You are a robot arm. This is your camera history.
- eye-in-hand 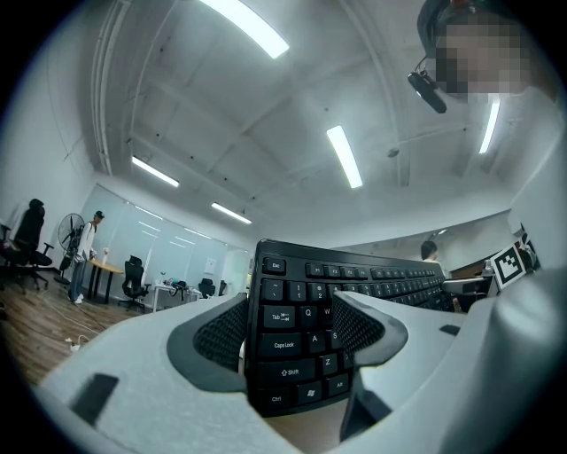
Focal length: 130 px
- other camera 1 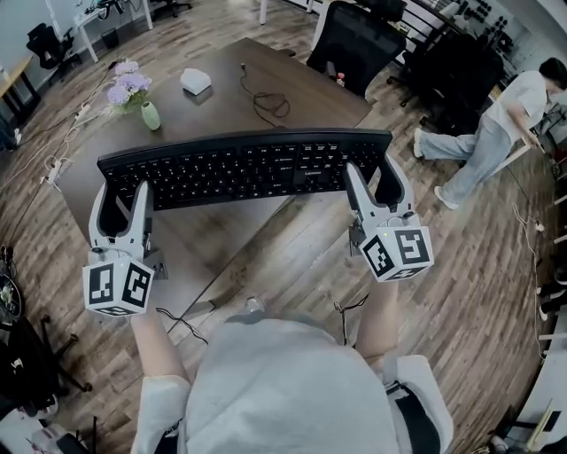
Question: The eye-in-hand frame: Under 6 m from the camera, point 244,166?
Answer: Yes.

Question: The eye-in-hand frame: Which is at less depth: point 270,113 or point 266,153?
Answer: point 270,113

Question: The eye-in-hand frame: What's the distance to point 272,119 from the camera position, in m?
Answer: 2.05

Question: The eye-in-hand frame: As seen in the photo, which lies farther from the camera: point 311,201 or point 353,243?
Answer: point 311,201

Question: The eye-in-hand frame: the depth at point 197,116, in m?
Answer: 1.87

